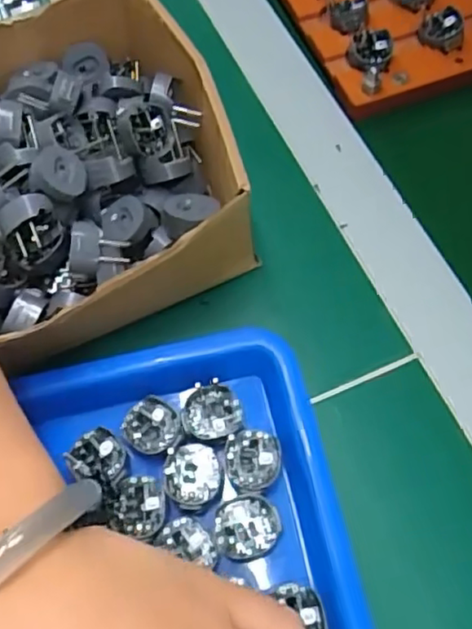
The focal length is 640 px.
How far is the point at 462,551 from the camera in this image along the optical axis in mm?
296

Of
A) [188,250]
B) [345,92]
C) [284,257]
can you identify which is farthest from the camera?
[345,92]

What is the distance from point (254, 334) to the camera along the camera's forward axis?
0.981 feet

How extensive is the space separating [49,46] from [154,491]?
0.254 m

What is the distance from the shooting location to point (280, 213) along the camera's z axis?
356mm

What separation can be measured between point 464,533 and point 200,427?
0.422 feet

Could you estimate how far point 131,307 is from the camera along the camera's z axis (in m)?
0.306

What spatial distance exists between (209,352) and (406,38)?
0.819ft

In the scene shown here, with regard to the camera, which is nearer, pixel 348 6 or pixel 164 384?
pixel 164 384

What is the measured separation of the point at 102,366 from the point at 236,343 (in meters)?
0.064

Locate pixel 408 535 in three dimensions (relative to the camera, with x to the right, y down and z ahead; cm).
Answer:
(7.9, 10.2, 30.3)

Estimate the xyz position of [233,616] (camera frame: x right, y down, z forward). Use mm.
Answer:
(-1, 92, 199)

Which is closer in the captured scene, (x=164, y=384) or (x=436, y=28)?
(x=164, y=384)

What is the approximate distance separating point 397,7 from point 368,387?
257mm

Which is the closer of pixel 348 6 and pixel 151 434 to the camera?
pixel 151 434

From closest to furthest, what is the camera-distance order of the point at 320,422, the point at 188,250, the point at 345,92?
the point at 188,250
the point at 320,422
the point at 345,92

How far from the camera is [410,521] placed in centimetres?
30.4

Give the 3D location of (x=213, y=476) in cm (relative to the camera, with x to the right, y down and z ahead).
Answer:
(-1.0, 7.2, 28.6)

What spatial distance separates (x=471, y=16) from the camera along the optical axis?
406 millimetres

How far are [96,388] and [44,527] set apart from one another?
0.399 feet

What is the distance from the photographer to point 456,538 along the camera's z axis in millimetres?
298

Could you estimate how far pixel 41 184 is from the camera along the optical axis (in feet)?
0.968

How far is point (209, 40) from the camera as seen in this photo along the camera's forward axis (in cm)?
42.4
